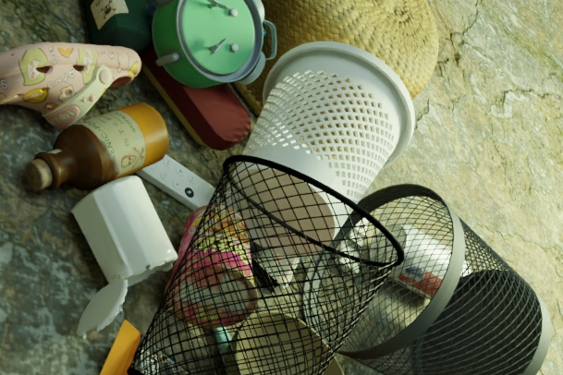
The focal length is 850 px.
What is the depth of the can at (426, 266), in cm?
118.6
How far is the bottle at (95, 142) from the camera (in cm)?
87.0
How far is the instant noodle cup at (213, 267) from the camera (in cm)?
91.1
